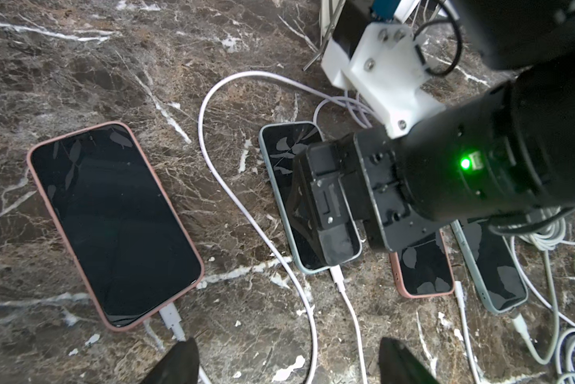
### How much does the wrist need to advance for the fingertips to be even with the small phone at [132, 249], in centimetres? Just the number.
10.2

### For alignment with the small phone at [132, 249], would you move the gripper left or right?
left

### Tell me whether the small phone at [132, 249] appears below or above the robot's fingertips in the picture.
above

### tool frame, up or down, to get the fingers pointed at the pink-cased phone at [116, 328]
down

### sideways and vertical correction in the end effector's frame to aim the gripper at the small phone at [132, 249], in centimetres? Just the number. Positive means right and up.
[-11.8, -3.4]

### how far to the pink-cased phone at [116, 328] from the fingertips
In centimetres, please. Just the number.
14.9

